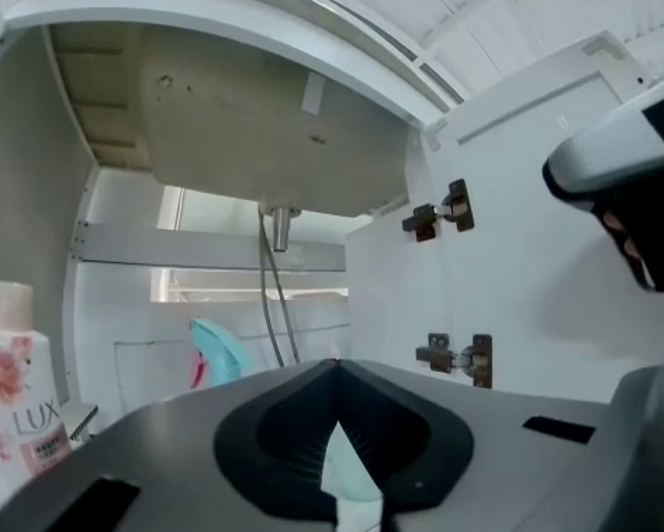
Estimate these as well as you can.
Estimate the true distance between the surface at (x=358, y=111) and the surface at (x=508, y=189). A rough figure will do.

21 cm

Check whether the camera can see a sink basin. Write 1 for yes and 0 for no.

1

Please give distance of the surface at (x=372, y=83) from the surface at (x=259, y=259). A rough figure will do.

45 cm

